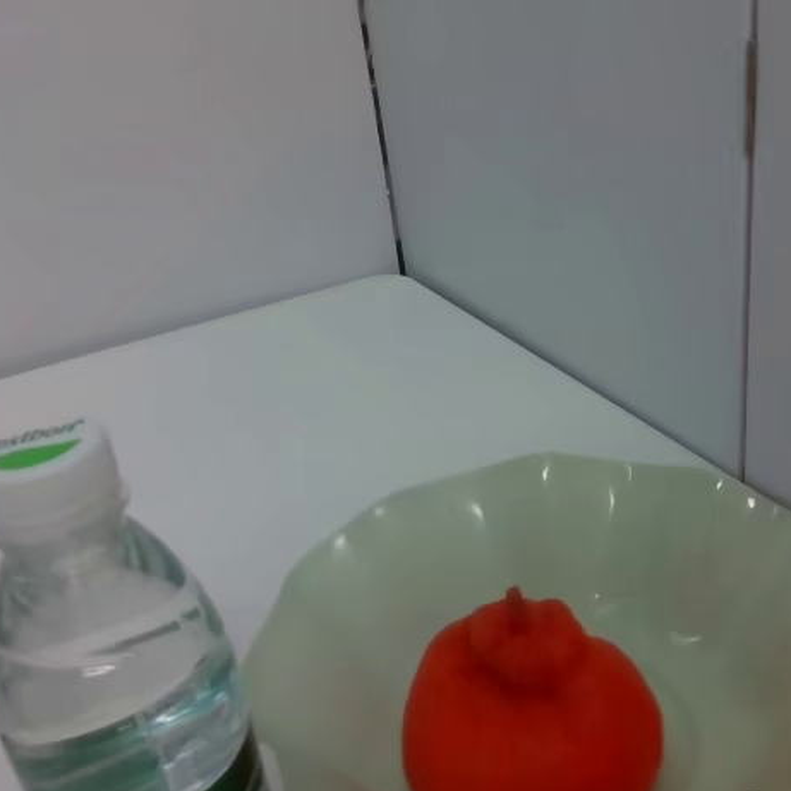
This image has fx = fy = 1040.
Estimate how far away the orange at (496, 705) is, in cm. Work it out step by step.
Physical size ~ 8.3 cm
Edge pixels: (405, 705), (658, 705)
Size in the image = 658 - 405 = 253 px
Distance from the camera = focal length * physical size / size in the image = 1040 * 8.3 / 253 = 34.1 cm
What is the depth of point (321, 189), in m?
0.768
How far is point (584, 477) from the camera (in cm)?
44.2
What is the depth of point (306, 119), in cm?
74.1
